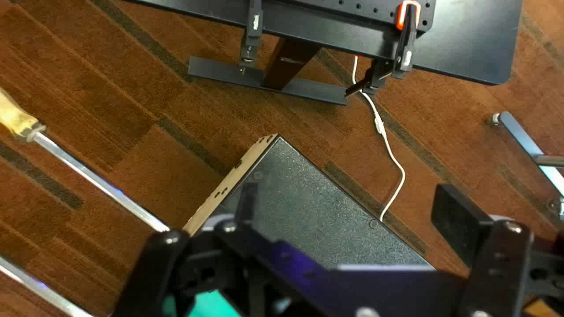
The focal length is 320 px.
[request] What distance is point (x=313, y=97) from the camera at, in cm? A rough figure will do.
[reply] 132 centimetres.
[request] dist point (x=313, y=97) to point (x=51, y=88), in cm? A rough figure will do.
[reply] 100 centimetres.
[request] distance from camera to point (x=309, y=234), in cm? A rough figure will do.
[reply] 44 centimetres.
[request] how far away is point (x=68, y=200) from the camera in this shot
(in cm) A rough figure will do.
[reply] 124 centimetres.
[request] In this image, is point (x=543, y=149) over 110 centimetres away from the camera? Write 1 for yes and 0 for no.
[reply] 1
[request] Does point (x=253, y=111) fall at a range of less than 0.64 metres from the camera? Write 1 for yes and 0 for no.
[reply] 0
